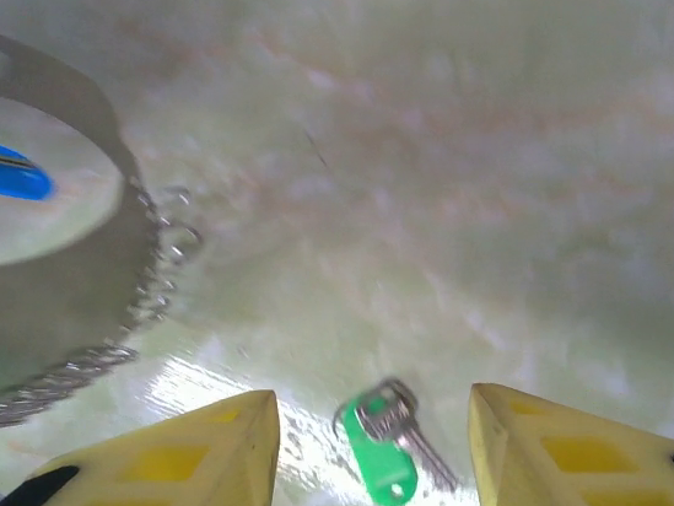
Approach-axis distance from fingertips to the silver key, please. No need to be exact.
Answer: 3in
Can you confirm the jaws are lined up with the silver key to within 1in? Yes or no?
Answer: no
